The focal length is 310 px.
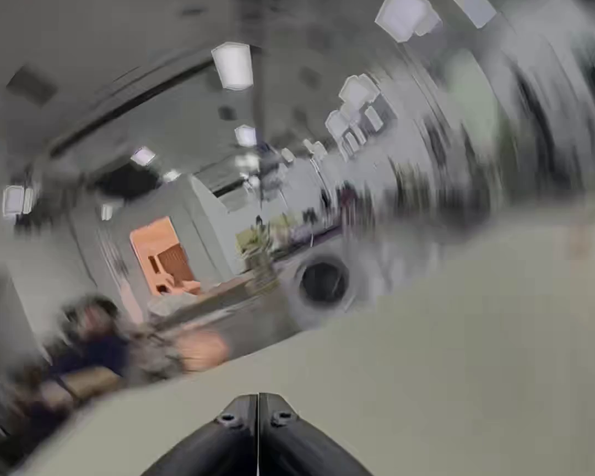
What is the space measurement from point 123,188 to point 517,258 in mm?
7060

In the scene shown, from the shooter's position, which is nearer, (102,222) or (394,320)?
(394,320)

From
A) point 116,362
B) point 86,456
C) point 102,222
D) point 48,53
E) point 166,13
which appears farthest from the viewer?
point 102,222

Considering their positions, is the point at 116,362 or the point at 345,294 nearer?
the point at 116,362

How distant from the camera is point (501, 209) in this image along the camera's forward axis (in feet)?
13.161

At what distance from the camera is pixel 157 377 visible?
285.9cm

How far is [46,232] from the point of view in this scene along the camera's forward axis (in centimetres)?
513.1

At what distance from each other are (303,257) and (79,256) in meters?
6.229

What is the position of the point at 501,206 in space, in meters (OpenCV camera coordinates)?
(3.011, -0.495, 4.007)

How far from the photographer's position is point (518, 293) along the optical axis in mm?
694

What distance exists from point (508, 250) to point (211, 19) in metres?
6.500

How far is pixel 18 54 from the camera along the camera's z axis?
299.3 cm

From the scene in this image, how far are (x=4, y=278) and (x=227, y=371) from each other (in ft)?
18.281

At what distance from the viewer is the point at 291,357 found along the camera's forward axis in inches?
37.92

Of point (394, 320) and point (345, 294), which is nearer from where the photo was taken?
point (394, 320)

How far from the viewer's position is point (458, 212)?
4.849 metres

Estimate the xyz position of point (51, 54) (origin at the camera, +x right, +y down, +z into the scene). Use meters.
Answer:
(-3.968, -3.249, 3.550)

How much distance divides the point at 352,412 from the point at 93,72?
22.246ft

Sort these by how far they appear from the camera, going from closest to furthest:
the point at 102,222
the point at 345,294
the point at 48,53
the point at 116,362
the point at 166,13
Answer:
1. the point at 116,362
2. the point at 345,294
3. the point at 48,53
4. the point at 166,13
5. the point at 102,222

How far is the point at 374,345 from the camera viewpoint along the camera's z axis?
0.824 meters

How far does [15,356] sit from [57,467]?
562.8 centimetres

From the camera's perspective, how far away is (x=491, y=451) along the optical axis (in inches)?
12.64

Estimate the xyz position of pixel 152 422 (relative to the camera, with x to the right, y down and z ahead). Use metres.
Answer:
(-0.420, 0.552, 0.749)
